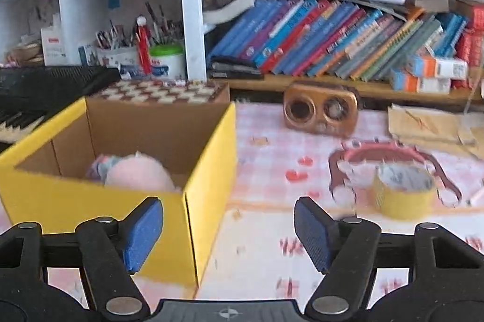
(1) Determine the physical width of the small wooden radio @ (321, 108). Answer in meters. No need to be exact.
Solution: 0.09 m
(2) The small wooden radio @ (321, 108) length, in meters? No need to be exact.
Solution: 0.13 m
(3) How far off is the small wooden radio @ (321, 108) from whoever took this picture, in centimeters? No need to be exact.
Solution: 60 cm
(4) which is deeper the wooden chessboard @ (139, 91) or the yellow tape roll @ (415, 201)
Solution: the wooden chessboard
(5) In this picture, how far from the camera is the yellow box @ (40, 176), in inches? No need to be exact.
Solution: 12 in
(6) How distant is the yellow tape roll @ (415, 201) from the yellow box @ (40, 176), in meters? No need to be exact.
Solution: 0.42 m
